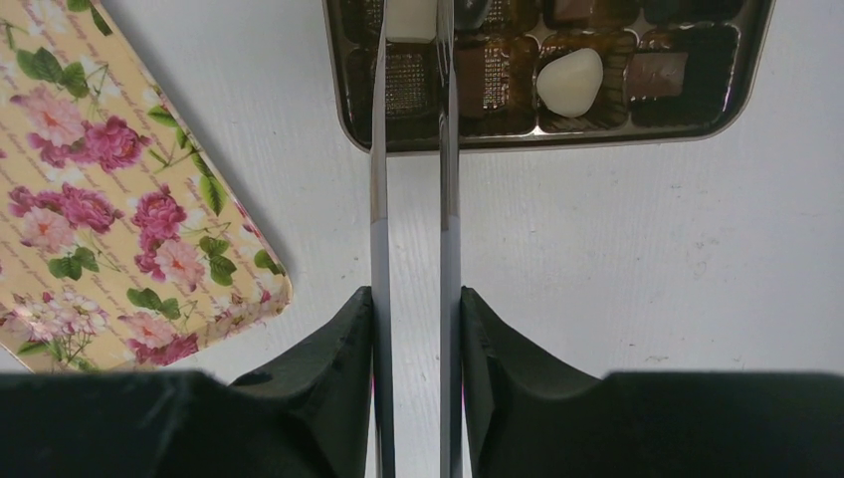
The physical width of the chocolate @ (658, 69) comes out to 2.5 centimetres.
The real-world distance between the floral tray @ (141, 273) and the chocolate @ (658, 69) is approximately 32.8 centimetres.
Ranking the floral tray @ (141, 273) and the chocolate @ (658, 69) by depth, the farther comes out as the floral tray.
